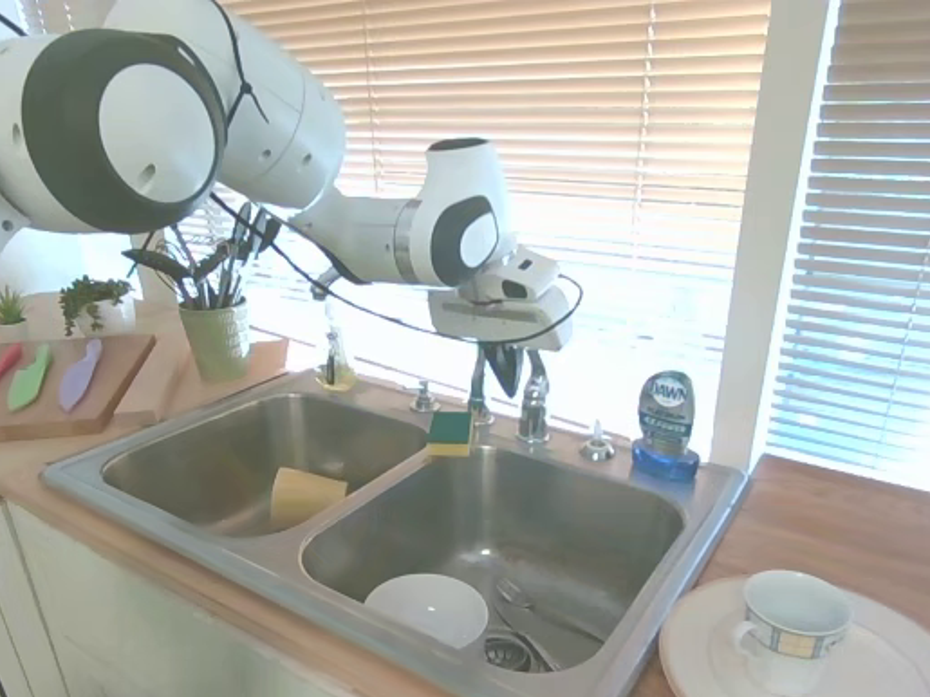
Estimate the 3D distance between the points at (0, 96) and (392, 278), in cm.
42.9
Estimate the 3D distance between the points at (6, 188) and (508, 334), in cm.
57.7
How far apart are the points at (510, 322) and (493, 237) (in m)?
0.130
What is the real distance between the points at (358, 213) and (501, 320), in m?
0.218
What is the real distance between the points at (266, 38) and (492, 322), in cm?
45.1
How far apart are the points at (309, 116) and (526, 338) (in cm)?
41.2
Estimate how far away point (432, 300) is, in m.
0.920
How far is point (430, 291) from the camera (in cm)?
91.3
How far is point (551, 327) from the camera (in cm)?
82.2
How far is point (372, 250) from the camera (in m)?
0.745
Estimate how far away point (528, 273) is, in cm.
81.2
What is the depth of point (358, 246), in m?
0.754
